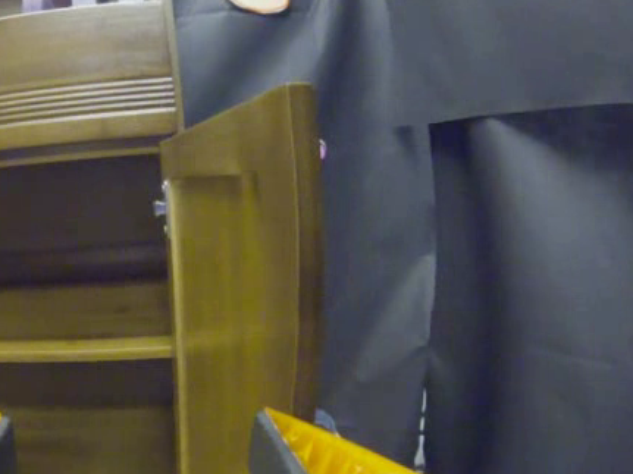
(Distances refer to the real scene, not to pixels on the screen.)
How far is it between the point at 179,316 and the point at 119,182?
441 mm

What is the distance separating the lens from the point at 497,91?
2.523 ft

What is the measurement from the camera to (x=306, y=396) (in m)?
0.17

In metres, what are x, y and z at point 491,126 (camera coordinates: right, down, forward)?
(0.340, -0.217, 0.807)

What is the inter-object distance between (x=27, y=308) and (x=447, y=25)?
948 millimetres

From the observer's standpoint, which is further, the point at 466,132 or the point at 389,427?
the point at 389,427

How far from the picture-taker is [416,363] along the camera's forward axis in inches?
45.80

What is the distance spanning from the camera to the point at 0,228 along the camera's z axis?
26.64 inches

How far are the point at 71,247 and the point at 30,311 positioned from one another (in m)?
0.25

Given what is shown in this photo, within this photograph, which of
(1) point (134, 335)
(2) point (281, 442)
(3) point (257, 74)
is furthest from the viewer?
(3) point (257, 74)

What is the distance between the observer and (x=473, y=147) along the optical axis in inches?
34.25

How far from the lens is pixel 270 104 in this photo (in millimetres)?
170

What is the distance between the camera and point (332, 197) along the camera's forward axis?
108.4cm

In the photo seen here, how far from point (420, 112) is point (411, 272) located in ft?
1.39

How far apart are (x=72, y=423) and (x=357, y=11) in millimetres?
1224

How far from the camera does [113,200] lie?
2.446ft

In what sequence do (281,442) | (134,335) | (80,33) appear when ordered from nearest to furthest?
(281,442)
(80,33)
(134,335)

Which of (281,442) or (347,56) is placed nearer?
(281,442)

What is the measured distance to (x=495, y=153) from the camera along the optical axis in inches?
31.81

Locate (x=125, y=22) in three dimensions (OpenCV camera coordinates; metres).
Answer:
(-0.160, -0.232, 0.372)

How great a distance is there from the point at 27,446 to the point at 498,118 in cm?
102.9

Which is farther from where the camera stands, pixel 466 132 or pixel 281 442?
pixel 466 132

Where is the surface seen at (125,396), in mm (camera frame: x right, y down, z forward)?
(-344, 354, 798)
